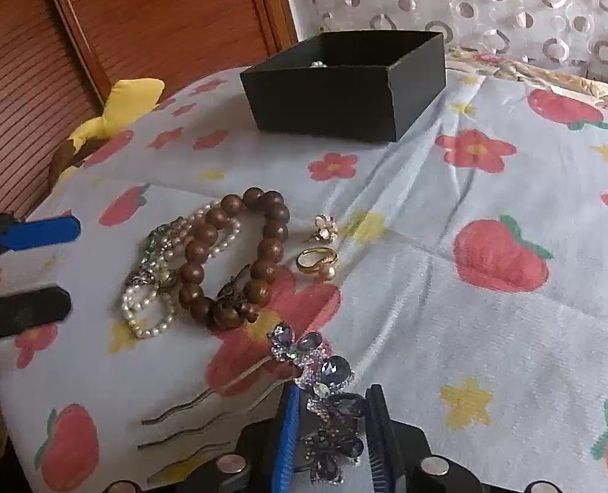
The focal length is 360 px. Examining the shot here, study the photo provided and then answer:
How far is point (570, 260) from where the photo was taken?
0.143 metres

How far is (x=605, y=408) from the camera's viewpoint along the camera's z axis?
92 mm

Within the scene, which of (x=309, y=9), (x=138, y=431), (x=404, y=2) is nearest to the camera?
(x=138, y=431)

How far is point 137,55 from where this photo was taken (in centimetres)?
83.4

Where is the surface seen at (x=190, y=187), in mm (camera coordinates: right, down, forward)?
(-86, -46, 265)

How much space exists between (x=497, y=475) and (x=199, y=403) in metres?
0.120

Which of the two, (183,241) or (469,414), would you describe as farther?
(183,241)

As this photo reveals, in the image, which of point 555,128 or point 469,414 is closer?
point 469,414

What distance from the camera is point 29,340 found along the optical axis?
7.83 inches

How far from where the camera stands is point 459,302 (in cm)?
14.3

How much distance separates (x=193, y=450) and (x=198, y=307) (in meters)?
0.066

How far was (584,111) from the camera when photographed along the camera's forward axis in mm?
245

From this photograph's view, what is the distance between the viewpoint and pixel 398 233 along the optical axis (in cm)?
18.0

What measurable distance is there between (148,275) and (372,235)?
13.0 centimetres

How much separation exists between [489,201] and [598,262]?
2.77 inches

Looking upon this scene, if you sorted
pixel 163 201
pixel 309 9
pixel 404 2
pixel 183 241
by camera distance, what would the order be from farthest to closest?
pixel 309 9 > pixel 404 2 > pixel 163 201 > pixel 183 241

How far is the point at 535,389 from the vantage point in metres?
0.107

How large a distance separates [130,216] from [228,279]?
5.18 inches

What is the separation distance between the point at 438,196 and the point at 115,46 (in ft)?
3.173

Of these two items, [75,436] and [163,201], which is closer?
[75,436]

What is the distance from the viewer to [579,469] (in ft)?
0.264

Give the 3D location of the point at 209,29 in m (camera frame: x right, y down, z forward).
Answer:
(-0.317, -0.724, 1.010)

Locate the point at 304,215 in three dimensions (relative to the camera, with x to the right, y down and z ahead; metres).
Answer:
(0.000, -0.018, 0.207)
